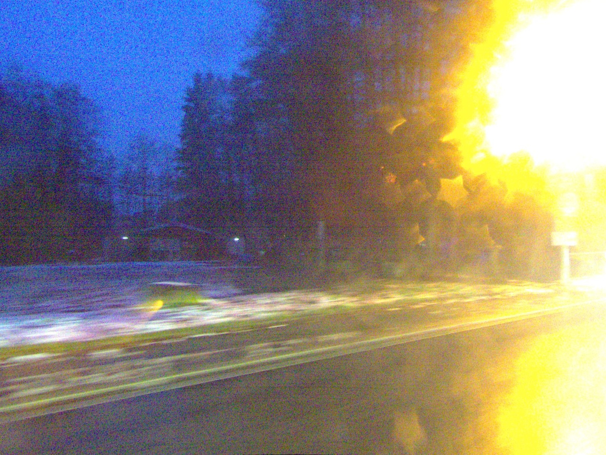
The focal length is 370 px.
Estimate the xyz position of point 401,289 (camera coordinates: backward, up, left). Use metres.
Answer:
(-9.27, -1.48, -2.44)

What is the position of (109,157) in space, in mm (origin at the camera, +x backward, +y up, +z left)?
(-47659, 8664, 25063)

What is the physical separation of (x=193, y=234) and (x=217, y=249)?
13.2 ft

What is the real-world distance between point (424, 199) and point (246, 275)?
7600 mm

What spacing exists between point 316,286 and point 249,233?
34.2 meters

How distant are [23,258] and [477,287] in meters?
39.6

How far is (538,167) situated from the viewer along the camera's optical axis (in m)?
13.8

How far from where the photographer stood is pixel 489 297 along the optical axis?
901 cm

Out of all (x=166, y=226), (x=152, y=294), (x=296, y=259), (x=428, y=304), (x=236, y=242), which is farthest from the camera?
(x=236, y=242)

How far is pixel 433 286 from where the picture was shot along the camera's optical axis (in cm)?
962

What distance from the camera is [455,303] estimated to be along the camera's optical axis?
27.5 feet

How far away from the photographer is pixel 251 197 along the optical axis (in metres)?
30.7

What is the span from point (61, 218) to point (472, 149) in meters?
41.9

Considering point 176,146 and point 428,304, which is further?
point 176,146

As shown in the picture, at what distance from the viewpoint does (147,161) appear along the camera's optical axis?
47640 mm

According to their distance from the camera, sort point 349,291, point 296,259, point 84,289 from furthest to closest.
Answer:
1. point 296,259
2. point 84,289
3. point 349,291

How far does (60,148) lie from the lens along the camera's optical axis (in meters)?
33.7

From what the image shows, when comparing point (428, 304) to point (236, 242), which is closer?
point (428, 304)

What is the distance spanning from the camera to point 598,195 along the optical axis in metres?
23.6

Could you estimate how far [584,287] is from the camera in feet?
36.5

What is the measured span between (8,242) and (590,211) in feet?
152

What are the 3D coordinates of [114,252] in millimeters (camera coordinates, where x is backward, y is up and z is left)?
(-34825, -2279, 17866)

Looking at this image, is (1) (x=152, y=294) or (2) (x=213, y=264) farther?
(2) (x=213, y=264)
